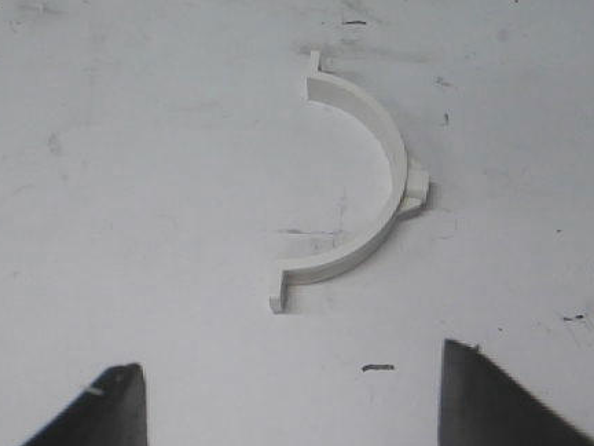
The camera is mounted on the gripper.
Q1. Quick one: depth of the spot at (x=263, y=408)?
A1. Approximately 31.9 centimeters

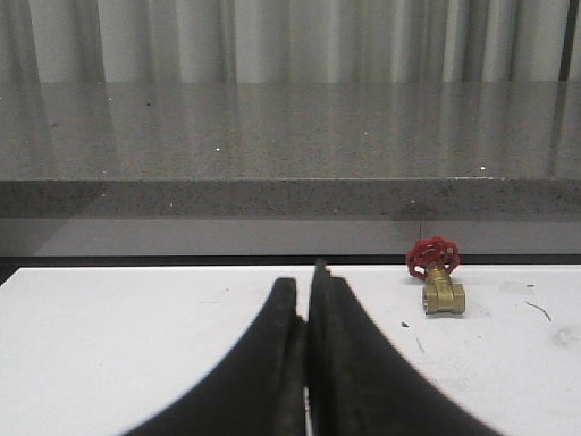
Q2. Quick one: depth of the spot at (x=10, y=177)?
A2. Approximately 58.0 centimeters

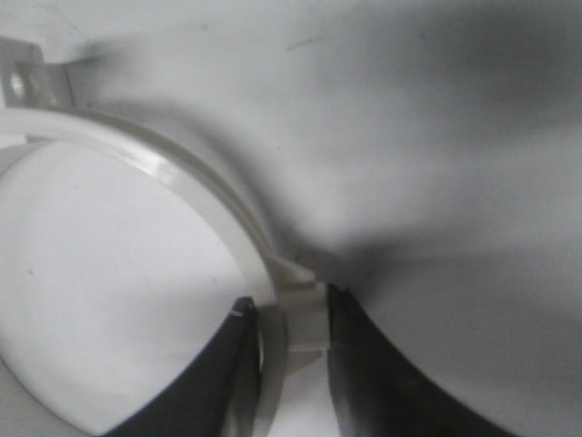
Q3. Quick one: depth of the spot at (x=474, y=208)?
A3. Approximately 12.2 centimeters

